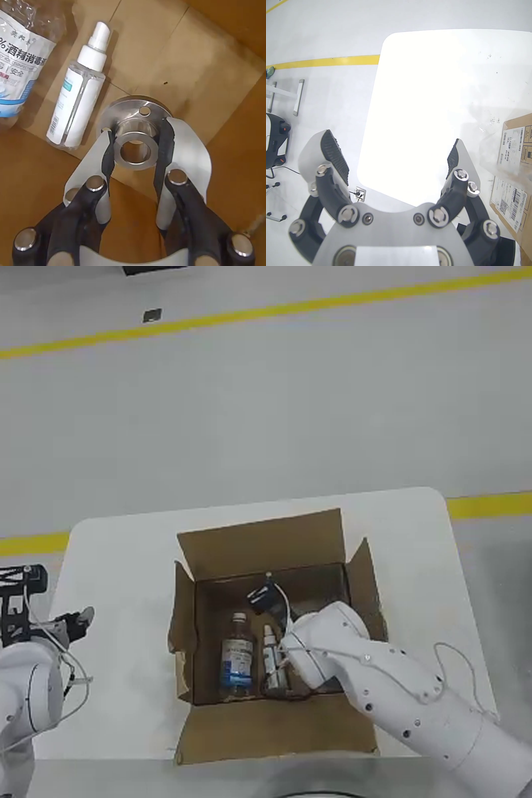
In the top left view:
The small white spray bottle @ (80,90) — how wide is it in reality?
1.5 inches
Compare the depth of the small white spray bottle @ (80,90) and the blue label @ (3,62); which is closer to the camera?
the blue label
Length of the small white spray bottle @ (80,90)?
5.4 inches
